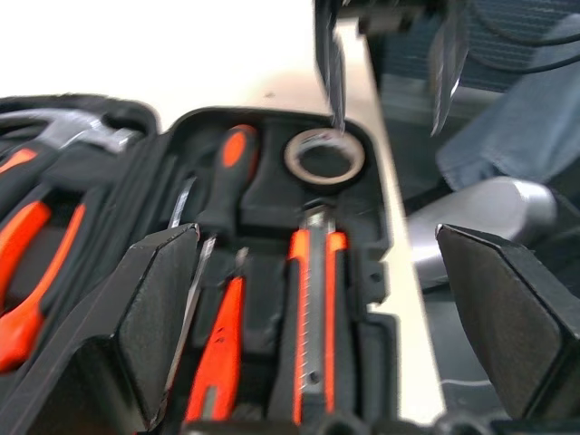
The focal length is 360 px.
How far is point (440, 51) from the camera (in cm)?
18.6
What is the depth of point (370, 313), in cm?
16.7
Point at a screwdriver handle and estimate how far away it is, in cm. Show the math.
Pixel: (236, 159)
Edge pixels: (213, 175), (247, 185)
Span in pixels = √((247 − 213)² + (185 − 175)²) = 35 px
Physical span ≈ 2.2 cm
Distance from the camera = focal length × physical span ÷ span in pixels = 360 × 2.2 ÷ 35 = 22.6 cm
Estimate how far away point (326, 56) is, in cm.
20.1
